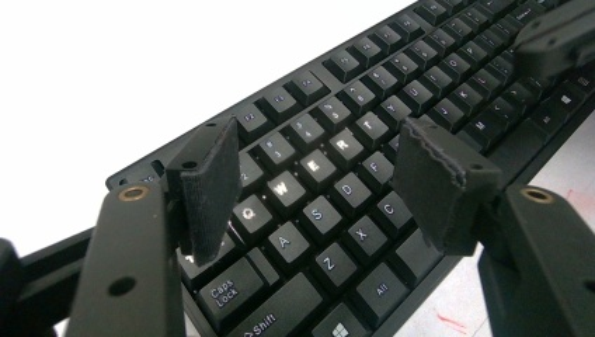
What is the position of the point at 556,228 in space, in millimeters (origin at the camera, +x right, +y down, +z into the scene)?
(52, 12, 61)

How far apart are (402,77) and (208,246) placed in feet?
0.479

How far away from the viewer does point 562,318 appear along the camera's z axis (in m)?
0.046

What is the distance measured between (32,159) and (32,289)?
129 millimetres

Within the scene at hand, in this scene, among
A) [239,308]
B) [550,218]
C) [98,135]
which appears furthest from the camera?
[98,135]

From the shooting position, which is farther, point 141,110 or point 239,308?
point 141,110

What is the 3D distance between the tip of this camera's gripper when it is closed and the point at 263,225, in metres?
0.041

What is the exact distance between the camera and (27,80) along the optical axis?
175 mm

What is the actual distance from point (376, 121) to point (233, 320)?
4.47 inches

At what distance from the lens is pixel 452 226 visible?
0.254ft

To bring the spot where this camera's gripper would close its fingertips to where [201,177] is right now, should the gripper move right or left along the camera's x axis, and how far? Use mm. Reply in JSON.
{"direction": "left", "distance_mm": 28}

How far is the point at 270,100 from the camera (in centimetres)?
15.7

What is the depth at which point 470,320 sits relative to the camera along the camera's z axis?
5.42 inches

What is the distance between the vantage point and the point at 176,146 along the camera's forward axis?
14.3cm

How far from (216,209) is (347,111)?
3.78 inches

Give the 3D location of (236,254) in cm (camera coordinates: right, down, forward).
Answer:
(-2.5, 3.6, 12.6)

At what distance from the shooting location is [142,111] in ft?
0.565

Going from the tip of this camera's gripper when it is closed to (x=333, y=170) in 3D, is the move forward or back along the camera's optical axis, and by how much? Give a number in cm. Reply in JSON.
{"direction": "forward", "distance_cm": 3.5}

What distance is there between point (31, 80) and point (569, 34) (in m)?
0.273

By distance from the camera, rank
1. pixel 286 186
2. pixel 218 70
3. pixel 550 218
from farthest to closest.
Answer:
pixel 218 70 > pixel 286 186 > pixel 550 218

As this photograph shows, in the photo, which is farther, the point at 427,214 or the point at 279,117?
the point at 279,117

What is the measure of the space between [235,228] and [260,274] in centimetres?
2.2

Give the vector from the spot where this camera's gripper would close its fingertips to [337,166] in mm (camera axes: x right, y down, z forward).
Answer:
(15, 4, 41)

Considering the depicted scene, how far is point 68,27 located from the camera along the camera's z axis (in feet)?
0.644

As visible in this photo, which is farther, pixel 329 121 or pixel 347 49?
pixel 347 49

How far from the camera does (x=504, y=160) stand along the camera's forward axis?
0.516 ft

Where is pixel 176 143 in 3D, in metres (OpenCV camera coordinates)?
(-0.058, -0.012, 0.144)
